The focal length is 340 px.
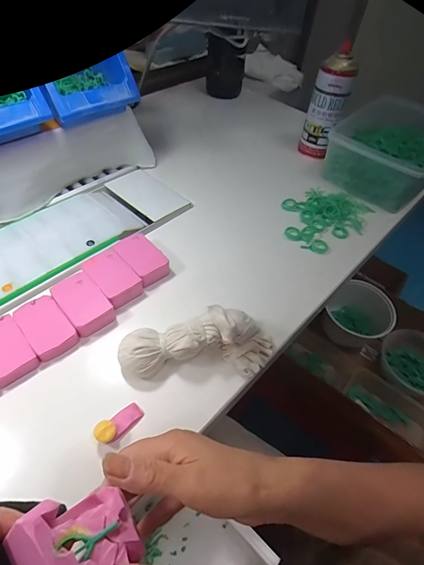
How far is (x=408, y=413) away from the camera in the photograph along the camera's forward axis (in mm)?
615

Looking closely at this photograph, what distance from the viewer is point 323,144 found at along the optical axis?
64.6 cm

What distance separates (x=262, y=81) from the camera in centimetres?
111.2

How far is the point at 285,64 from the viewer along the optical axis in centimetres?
111.5

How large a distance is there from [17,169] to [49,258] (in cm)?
13.6

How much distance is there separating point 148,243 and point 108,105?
0.656 feet

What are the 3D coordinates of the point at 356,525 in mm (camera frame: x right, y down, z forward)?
(99, 167, 235)

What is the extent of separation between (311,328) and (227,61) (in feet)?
2.069

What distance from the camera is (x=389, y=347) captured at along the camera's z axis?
0.683 metres

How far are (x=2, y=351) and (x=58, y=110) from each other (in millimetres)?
300

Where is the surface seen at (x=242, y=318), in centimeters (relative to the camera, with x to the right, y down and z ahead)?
(3.1, 3.7, 35.1)

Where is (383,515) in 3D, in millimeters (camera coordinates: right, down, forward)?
(116, 158, 230)

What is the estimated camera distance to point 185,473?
0.207 meters

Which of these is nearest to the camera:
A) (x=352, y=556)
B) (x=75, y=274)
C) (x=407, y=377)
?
(x=352, y=556)

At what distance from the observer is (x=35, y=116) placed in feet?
1.389

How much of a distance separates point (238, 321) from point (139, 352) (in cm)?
10.4

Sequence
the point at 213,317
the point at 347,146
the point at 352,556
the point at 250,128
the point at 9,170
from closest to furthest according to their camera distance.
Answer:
1. the point at 352,556
2. the point at 213,317
3. the point at 9,170
4. the point at 347,146
5. the point at 250,128

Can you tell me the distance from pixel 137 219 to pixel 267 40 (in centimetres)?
108.9

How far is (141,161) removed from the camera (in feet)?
1.986

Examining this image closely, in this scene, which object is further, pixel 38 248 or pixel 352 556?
pixel 38 248

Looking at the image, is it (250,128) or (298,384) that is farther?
(250,128)

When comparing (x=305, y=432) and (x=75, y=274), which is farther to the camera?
(x=305, y=432)

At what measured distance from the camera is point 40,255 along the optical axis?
442mm
